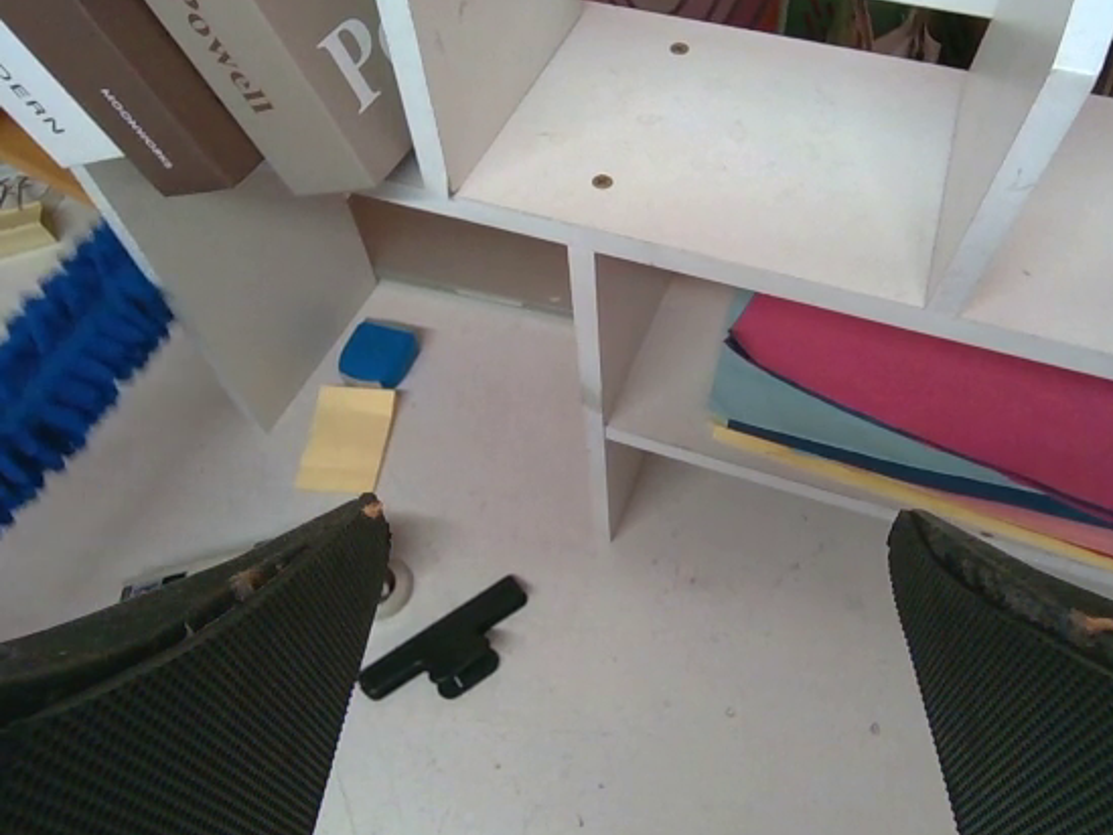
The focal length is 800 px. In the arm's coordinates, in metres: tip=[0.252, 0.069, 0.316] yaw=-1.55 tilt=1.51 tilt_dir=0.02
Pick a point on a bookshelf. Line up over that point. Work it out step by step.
Bookshelf: at (998, 207)
Spot straight below the gripper: (643, 830)
Offset right in the picture ≈ 0.101 m
Offset up in the picture ≈ 0.113 m
Picture right, in the arm's axes = (cos(yaw), sin(yaw)) = (cos(-1.55), sin(-1.55)) = (0.021, -1.000)
Picture up, in the arm's axes = (-sin(yaw), cos(yaw)) = (1.000, 0.021)
Move = offset right × picture right + offset up × picture up = 0.101 × (0.021, -1.000) + 0.113 × (1.000, 0.021) = (0.115, -0.099) m
New position = tip + move = (0.252, 0.069) + (0.115, -0.099) = (0.367, -0.030) m
Length of the move = √(0.115² + (-0.099)²) = 0.152 m
Lined up already (within 0.02 m)? 0.152 ≥ 0.02, so no
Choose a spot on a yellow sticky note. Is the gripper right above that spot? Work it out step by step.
Yellow sticky note: at (353, 418)
Spot straight below the gripper: (643, 830)
Offset right in the picture ≈ -0.195 m
Offset up in the picture ≈ 0.245 m
Picture right, in the arm's axes = (cos(yaw), sin(yaw)) = (cos(-1.55), sin(-1.55)) = (0.021, -1.000)
Picture up, in the arm's axes = (-sin(yaw), cos(yaw)) = (1.000, 0.021)
Move = offset right × picture right + offset up × picture up = -0.195 × (0.021, -1.000) + 0.245 × (1.000, 0.021) = (0.241, 0.200) m
New position = tip + move = (0.252, 0.069) + (0.241, 0.200) = (0.493, 0.269) m
Length of the move = √(0.241² + 0.200²) = 0.313 m
Lined up (within 0.02 m)? 0.313 ≥ 0.02, so no
